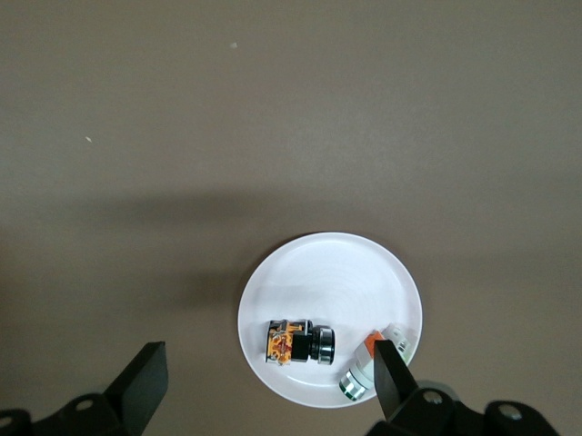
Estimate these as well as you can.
[INFO] distance, fingertips to the plate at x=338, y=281: 204mm.
